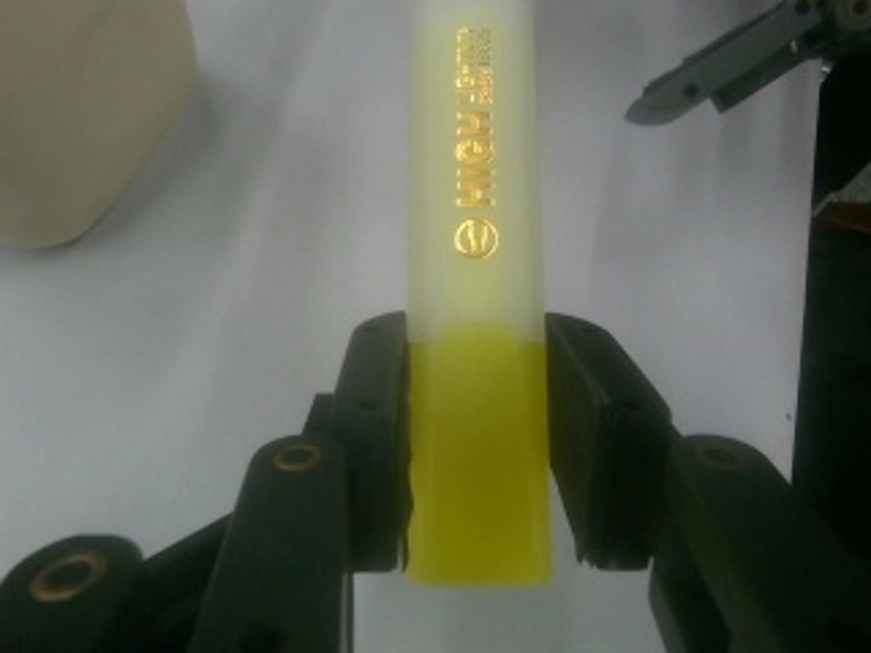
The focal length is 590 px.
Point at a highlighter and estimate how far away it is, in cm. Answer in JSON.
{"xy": [480, 523], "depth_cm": 8.0}
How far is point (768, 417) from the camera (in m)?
0.182
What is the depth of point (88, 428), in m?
0.149
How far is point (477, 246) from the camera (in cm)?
8.8
